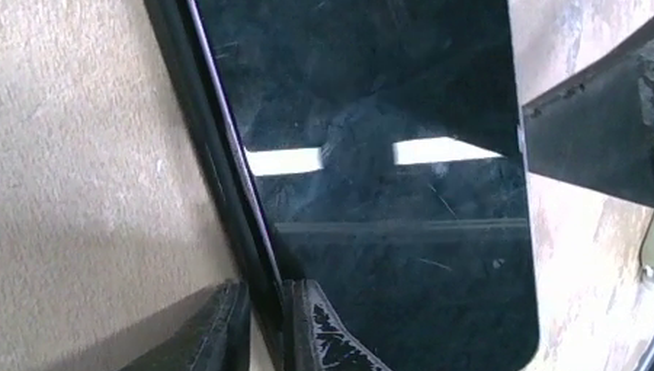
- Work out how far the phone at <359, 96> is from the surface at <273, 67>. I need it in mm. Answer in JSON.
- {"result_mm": 22}
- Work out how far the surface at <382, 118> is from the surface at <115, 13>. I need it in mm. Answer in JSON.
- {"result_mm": 61}
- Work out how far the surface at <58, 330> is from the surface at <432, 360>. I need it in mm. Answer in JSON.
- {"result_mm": 96}
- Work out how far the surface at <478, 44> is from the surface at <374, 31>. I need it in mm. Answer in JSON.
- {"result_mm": 29}
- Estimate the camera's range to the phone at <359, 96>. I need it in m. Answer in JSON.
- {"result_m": 0.138}
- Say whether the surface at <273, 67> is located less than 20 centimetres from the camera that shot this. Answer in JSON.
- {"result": true}
